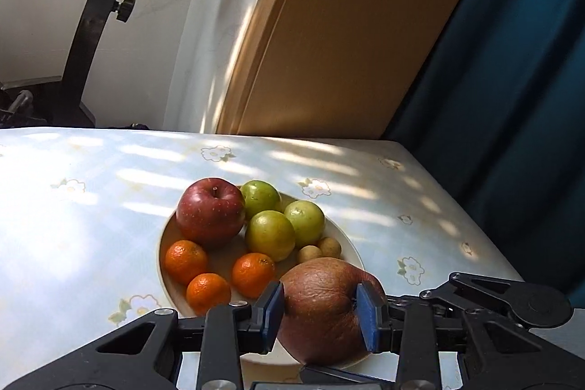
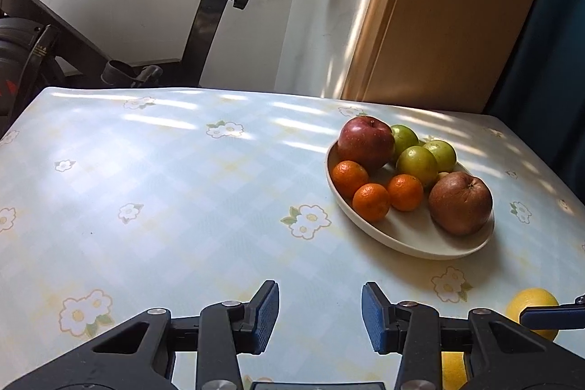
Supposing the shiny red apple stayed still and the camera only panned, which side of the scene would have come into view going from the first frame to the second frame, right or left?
left
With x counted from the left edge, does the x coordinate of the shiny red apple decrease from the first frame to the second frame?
no
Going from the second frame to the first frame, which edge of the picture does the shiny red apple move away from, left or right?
right
